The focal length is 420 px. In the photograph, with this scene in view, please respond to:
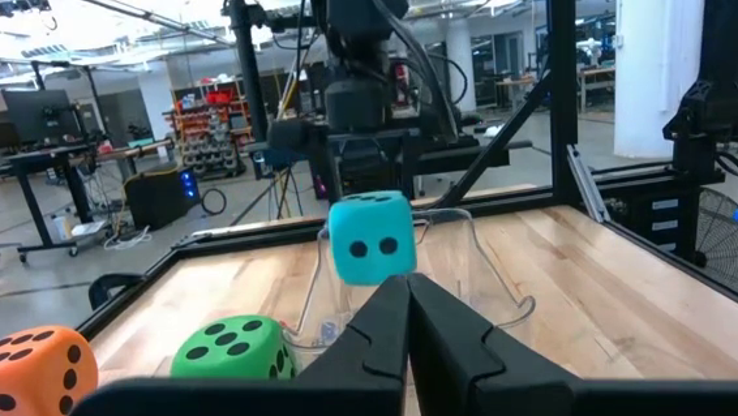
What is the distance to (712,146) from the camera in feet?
2.36

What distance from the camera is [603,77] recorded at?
4.92m

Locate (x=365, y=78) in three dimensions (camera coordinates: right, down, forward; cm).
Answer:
(-0.3, -11.3, 37.0)

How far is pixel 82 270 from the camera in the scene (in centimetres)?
357.2

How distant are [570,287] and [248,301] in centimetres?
40.8

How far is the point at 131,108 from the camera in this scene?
5.22 metres

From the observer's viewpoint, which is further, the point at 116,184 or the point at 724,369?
the point at 116,184

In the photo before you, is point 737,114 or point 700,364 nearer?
point 700,364

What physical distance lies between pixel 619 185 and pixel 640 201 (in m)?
0.05

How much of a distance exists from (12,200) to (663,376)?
6752 millimetres

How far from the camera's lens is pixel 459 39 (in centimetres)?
465.4

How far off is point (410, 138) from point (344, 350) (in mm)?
356

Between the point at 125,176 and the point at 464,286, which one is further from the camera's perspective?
the point at 125,176

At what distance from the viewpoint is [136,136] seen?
16.892 ft

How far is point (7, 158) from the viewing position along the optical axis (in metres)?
3.76

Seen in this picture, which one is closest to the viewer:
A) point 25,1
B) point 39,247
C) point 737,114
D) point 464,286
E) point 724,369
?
point 724,369

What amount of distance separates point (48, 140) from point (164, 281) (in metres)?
4.21

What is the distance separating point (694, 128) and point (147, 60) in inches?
224.43

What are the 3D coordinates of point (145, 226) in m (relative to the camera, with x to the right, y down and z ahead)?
(-2.324, 0.190, 4.361)

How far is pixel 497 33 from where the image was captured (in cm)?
468.0

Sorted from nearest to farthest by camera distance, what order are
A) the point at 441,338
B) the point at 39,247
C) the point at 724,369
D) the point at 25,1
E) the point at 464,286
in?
the point at 441,338 < the point at 724,369 < the point at 464,286 < the point at 39,247 < the point at 25,1

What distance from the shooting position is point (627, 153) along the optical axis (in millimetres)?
3952

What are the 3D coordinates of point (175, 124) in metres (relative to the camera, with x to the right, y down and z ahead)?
(-2.313, -0.997, 5.035)
